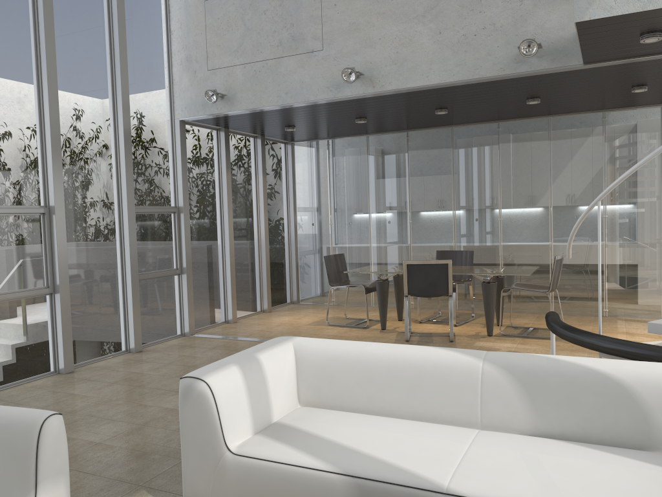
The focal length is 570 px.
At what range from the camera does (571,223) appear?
25.3 feet

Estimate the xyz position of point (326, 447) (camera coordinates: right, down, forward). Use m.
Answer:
(-0.02, 0.90, 2.60)

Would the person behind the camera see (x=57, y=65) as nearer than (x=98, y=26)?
Yes

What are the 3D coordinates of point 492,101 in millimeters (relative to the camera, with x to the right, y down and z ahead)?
(1849, -1686, 6571)

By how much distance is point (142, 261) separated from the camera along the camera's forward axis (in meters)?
6.63

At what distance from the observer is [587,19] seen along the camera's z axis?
3879 millimetres

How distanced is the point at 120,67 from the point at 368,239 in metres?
4.42

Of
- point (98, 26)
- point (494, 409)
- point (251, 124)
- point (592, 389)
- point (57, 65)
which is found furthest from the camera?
point (251, 124)

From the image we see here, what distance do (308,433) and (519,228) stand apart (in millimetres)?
6020

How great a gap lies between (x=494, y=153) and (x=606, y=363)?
5.82m

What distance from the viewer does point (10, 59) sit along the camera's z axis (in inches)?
204

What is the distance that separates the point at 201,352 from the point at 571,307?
4.93 metres

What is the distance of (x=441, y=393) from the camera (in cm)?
288

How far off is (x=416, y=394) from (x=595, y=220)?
5.65 meters

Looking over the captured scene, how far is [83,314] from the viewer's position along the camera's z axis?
5.89m

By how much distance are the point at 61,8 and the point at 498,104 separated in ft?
15.8

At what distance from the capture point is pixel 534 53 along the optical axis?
16.5 feet

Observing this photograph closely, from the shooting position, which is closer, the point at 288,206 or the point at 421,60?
the point at 421,60

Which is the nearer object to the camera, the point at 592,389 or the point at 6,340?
the point at 592,389

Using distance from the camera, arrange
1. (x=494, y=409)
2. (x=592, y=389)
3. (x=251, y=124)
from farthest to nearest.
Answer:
(x=251, y=124) → (x=494, y=409) → (x=592, y=389)

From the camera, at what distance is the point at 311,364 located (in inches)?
127

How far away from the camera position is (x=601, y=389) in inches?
101

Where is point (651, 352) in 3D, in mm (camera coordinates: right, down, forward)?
(1669, 540, 2981)
